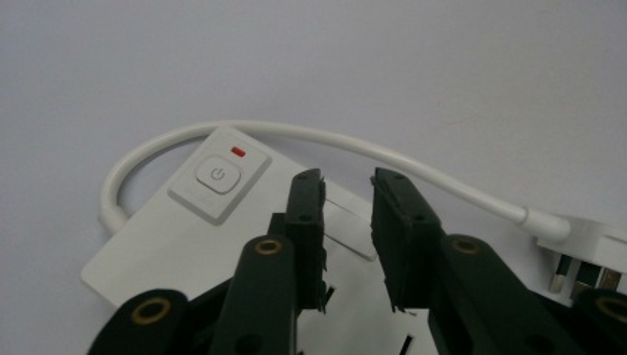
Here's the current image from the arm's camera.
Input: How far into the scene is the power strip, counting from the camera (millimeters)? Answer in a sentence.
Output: The estimated depth of the power strip from the camera is 123 mm.
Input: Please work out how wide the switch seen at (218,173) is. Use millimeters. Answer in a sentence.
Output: The breadth of the switch seen at (218,173) is about 13 mm.
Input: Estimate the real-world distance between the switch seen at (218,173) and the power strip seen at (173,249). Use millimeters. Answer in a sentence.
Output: The straight-line distance between the switch seen at (218,173) and the power strip seen at (173,249) is 35 mm.
